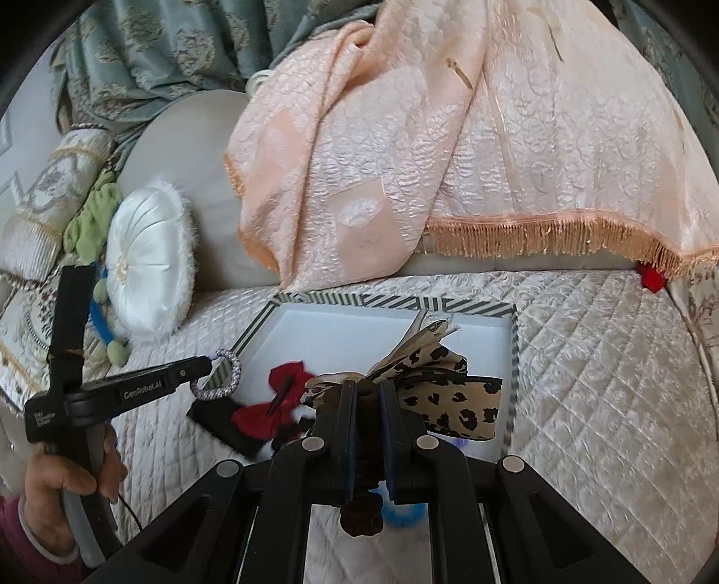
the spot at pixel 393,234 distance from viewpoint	0.347 m
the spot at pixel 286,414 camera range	0.263 m
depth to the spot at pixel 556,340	0.246 m
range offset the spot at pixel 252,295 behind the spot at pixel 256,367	0.196 m
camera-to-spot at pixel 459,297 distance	0.346 m
